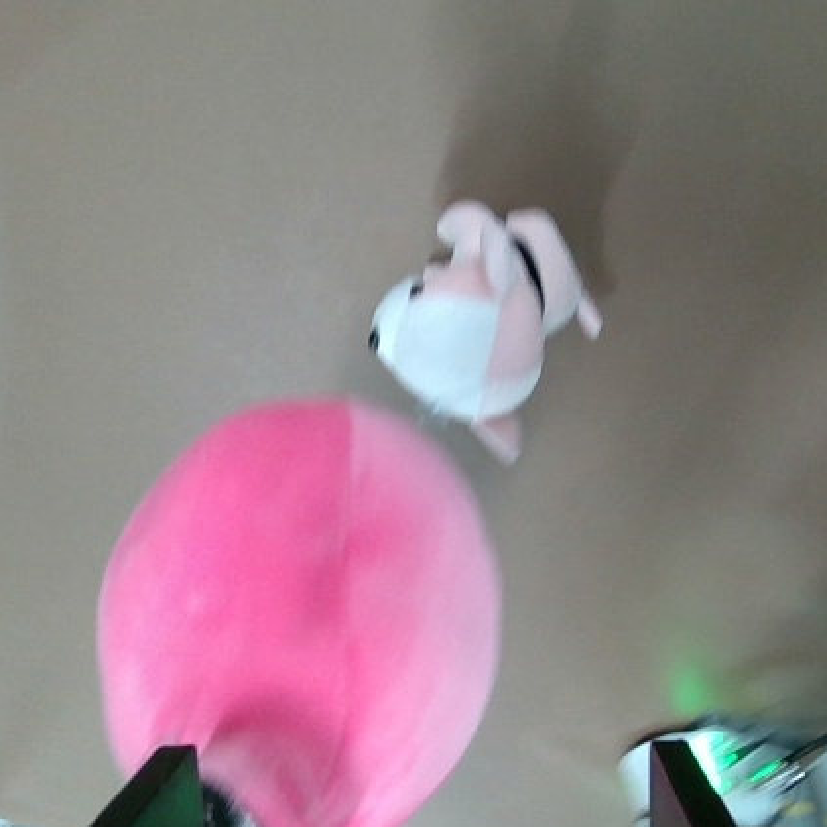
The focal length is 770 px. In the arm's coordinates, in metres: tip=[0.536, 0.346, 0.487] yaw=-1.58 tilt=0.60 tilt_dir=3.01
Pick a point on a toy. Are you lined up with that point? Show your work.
Toy: pixel (304, 611)
Spot straight below the gripper: (508, 111)
Gap right in the picture ~ -0.047 m
Gap up in the picture ~ -0.034 m
Picture right, in the arm's axes = (cos(yaw), sin(yaw)) = (cos(-1.58), sin(-1.58)) = (-0.009, -1.000)
Picture up, in the arm's axes = (-sin(yaw), cos(yaw)) = (1.000, -0.009)
Move = gap right * picture right + gap up * picture up = -0.047 * (-0.009, -1.000) + (-0.034) * (1.000, -0.009) = (-0.034, 0.047) m
Goal = tip + move = (0.536, 0.346) + (-0.034, 0.047) = (0.502, 0.393) m
Length of the move = sqrt((-0.034)**2 + 0.047**2) = 0.058 m
Lined up (within 0.02 m)? 0.058 >= 0.02, so no
